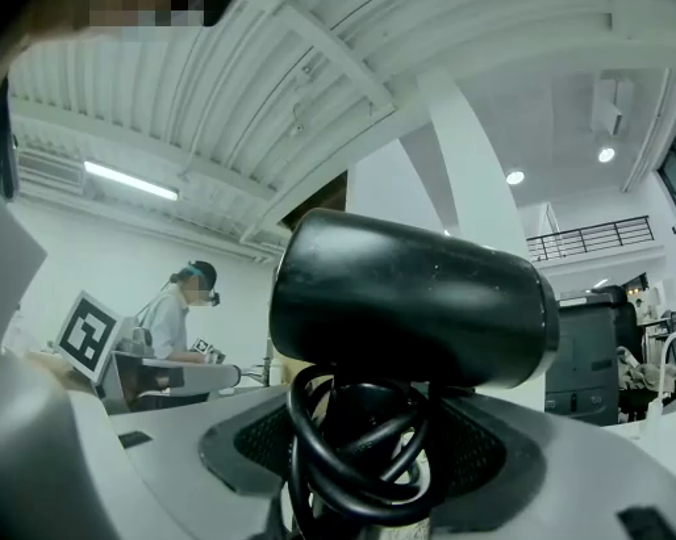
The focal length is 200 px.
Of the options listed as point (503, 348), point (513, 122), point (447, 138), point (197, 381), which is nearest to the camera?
point (503, 348)

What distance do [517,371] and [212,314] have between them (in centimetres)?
345.4

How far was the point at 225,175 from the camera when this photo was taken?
1920 millimetres

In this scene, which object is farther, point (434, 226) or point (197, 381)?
point (434, 226)

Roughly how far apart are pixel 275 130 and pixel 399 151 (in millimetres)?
1718

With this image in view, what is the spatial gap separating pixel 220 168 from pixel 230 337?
2.363m

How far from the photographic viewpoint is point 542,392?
29.5 centimetres

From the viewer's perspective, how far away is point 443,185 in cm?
448.5

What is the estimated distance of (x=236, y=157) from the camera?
5.987 ft

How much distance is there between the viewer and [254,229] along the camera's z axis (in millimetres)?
2650

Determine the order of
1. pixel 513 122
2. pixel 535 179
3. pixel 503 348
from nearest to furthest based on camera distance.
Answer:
pixel 503 348 → pixel 513 122 → pixel 535 179

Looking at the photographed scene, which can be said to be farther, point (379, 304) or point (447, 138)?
point (447, 138)

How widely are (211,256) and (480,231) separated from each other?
11.376 feet

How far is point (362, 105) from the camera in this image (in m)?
1.327

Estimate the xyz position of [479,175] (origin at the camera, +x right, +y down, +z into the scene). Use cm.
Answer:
(51.4, -37.1, 59.3)

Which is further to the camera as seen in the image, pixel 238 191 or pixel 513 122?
pixel 513 122

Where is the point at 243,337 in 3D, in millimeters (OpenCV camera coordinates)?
(-1560, 1063, 3056)

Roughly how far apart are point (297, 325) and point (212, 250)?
3521mm

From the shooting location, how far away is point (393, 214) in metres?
1.921

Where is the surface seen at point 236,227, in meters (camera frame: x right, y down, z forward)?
(-1.603, -0.663, 3.008)

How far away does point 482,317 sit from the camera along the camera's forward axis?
0.069 metres

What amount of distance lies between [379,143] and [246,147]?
126.3cm

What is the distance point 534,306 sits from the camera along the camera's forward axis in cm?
6.5
